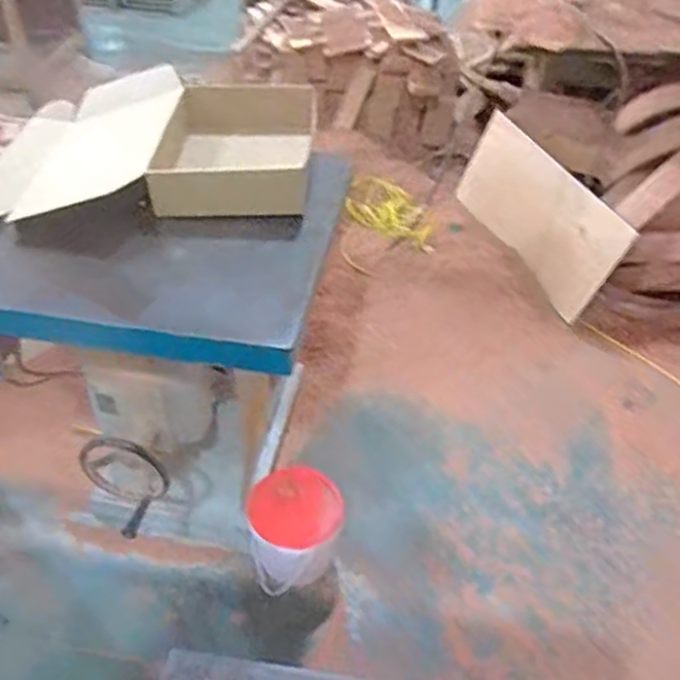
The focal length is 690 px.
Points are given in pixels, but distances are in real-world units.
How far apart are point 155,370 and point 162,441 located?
166 mm

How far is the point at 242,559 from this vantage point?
5.122ft

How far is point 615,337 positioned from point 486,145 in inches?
32.05

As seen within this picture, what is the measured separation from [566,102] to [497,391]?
109.5cm

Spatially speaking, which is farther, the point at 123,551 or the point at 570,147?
the point at 570,147

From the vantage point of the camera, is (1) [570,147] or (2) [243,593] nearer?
(2) [243,593]

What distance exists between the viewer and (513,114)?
2.48 metres

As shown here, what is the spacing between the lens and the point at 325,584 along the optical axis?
1.52 meters

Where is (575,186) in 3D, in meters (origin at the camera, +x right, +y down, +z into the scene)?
(0.733, -0.477, 2.191)

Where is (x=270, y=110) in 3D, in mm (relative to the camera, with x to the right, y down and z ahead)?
(-142, -464, 1397)

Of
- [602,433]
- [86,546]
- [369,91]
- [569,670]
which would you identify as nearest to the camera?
[569,670]

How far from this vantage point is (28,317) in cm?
98.0

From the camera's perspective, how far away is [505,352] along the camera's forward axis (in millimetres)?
2131

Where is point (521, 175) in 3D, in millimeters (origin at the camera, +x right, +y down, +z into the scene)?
(611, -557, 2370)

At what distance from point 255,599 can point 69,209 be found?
35.41 inches

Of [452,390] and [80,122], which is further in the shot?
[452,390]

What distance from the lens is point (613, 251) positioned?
6.872 feet

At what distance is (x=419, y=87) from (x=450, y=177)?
383 millimetres

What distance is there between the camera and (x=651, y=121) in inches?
86.62

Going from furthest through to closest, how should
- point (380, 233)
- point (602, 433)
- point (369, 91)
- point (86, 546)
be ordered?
1. point (369, 91)
2. point (380, 233)
3. point (602, 433)
4. point (86, 546)

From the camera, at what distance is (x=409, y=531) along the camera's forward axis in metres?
1.68

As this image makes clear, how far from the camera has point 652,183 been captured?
2.12 meters

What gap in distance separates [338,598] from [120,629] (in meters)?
0.47
